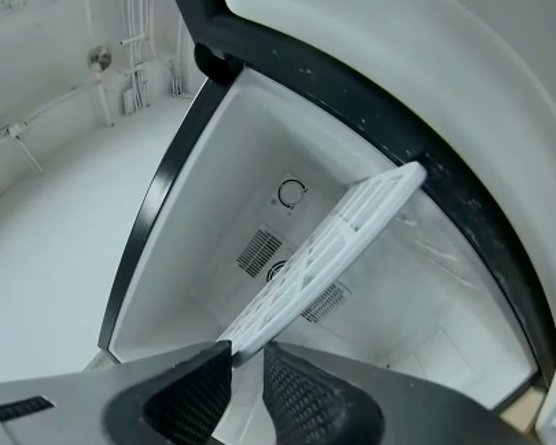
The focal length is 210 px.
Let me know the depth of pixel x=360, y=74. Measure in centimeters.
about 6.0 cm

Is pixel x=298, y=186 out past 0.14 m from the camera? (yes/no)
yes

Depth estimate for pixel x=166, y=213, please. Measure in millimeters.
about 153 mm

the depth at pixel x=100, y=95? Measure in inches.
about 49.3 in

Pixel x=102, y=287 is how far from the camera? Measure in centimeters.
about 93.1 cm

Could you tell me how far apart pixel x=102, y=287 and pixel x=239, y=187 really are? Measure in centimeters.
about 126.0 cm

